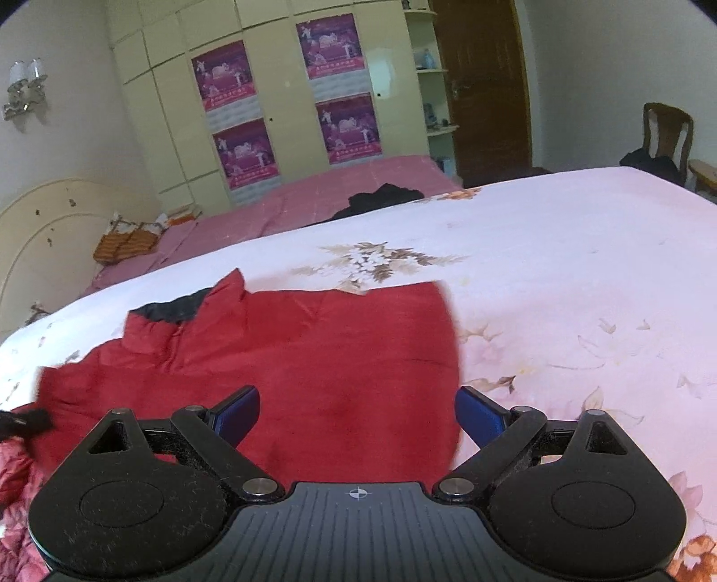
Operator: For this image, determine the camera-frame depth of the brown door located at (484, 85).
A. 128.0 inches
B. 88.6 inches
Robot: B
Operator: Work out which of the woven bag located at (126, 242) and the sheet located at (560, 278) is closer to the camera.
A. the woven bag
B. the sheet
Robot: B
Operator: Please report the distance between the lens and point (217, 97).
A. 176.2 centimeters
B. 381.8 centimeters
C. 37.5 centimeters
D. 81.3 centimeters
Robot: A
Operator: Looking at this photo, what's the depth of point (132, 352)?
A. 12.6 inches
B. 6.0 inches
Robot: A
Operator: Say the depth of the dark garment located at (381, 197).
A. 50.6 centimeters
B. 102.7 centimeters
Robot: B
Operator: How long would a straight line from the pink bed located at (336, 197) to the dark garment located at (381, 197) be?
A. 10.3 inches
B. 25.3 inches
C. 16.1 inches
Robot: C
